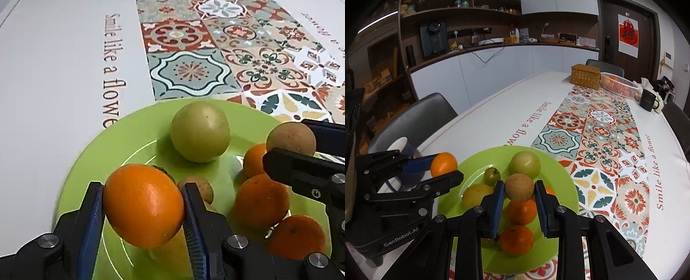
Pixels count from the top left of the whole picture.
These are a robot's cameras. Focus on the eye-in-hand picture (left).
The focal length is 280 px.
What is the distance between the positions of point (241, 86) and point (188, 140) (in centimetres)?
13.5

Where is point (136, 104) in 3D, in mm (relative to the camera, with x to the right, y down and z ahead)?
(-38, -36, 282)

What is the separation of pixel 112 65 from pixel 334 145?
272mm

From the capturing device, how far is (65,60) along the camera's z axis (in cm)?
33.4

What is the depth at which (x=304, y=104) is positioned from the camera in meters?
0.29

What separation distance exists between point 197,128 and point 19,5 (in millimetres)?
533

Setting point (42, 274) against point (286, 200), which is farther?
point (286, 200)

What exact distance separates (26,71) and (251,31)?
0.34 metres

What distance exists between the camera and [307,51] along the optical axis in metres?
0.37

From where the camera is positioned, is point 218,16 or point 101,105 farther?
point 218,16

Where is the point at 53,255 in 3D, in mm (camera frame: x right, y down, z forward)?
(-34, 35, 72)

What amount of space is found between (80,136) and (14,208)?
0.09 metres

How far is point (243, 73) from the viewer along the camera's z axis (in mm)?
324

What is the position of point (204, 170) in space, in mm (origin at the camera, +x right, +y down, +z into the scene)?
(26, 25, 227)

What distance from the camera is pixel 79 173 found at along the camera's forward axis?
0.20 meters

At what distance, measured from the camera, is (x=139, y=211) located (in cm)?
9.7

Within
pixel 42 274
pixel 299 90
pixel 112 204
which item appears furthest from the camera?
pixel 299 90

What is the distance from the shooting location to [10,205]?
200mm

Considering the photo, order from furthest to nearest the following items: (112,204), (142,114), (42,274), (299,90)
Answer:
(299,90), (142,114), (112,204), (42,274)

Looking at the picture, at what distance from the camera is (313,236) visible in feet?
0.50

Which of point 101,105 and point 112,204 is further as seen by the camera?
point 101,105

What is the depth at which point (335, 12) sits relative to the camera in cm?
50.5

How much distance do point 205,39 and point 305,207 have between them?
27.1cm
